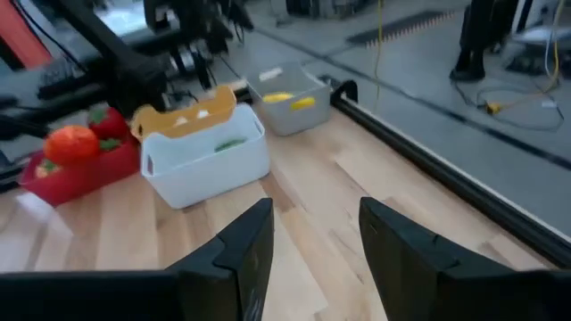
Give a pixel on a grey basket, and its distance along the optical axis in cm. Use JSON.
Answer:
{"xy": [285, 112], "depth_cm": 55.1}

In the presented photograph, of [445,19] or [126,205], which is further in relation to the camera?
[445,19]

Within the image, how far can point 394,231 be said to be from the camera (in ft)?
0.25

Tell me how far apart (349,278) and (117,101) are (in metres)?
0.87

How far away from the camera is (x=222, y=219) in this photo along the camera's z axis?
0.43 metres

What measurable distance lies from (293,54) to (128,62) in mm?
3252

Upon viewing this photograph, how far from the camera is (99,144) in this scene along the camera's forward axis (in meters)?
0.52

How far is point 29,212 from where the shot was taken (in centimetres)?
52.5

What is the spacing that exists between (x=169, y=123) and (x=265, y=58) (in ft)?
10.77

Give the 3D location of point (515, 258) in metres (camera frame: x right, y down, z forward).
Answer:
(0.249, 0.105, 0.315)

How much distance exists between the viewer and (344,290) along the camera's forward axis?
0.32m

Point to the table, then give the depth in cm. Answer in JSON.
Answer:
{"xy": [314, 209], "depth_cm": 41.9}

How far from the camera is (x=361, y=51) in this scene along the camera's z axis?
3299 millimetres

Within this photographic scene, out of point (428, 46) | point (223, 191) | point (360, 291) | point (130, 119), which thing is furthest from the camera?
point (428, 46)

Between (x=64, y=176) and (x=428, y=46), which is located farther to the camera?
(x=428, y=46)

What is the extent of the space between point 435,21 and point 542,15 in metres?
1.09

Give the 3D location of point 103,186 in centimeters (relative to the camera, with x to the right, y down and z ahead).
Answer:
(-35.7, 4.6, 55.0)

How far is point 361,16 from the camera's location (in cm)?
448.6

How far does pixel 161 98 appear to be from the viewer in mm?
644
